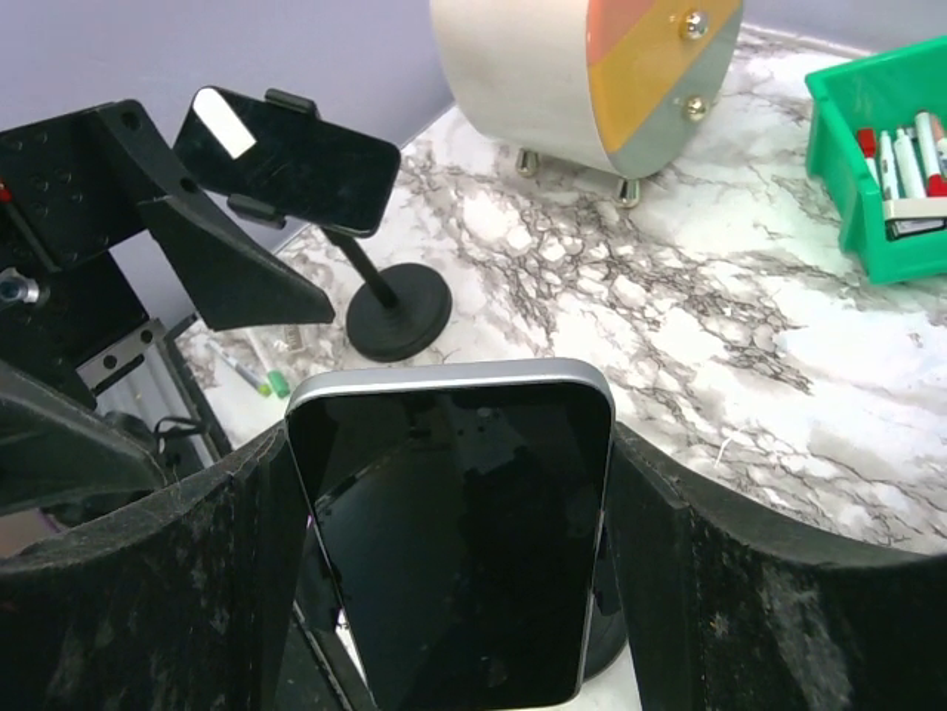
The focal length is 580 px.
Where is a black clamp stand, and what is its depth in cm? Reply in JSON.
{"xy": [400, 311], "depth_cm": 56.5}
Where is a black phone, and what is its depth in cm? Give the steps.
Pixel: (323, 174)
Edges: (184, 124), (391, 191)
Size in pixels = sqrt((391 - 184)**2 + (191 - 124)**2) = 218 px
Actual size ~ 14.5 cm
Distance from the camera = focal length * actual size / size in pixels = 580 * 14.5 / 218 = 38.6 cm
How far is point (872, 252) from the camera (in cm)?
40.4
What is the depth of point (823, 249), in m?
0.469
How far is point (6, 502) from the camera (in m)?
0.179
